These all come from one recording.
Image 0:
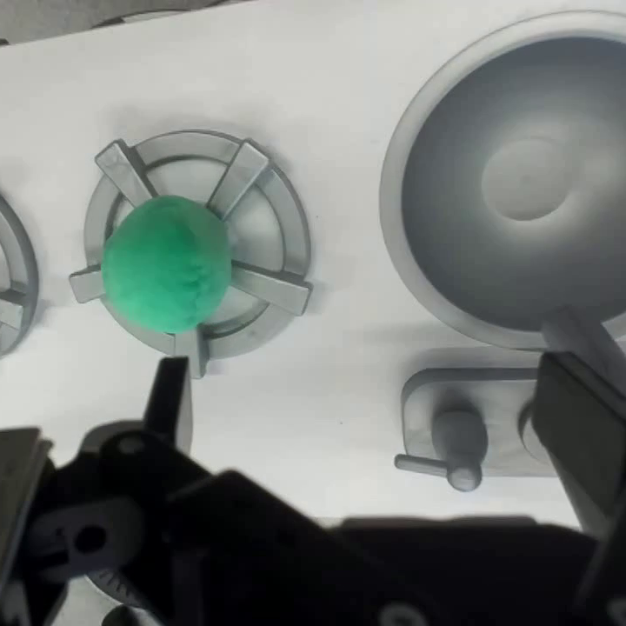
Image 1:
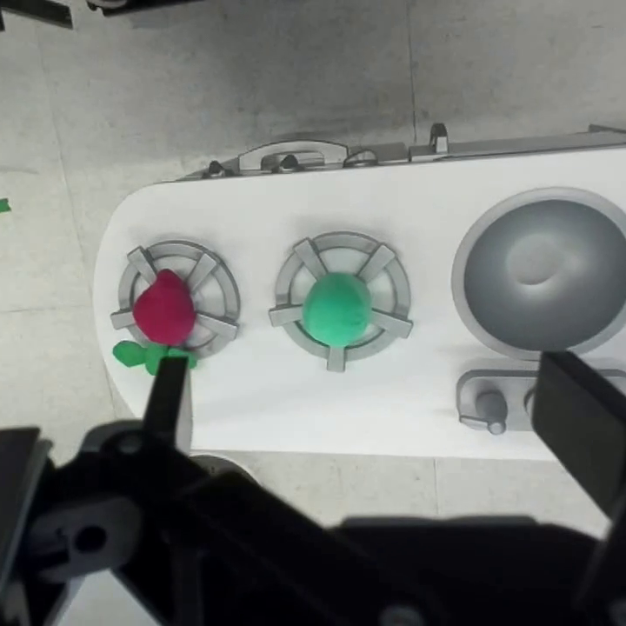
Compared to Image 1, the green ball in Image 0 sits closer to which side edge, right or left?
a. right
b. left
b. left

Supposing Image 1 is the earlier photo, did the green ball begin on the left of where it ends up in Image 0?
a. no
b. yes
a. no

